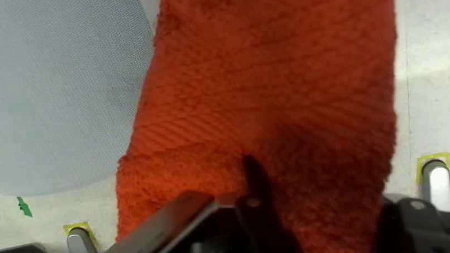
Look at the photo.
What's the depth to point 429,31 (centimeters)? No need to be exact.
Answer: 95 cm
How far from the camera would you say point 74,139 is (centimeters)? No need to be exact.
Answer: 63 cm
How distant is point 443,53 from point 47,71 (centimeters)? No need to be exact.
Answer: 85 cm
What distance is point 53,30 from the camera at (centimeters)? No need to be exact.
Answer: 57 cm
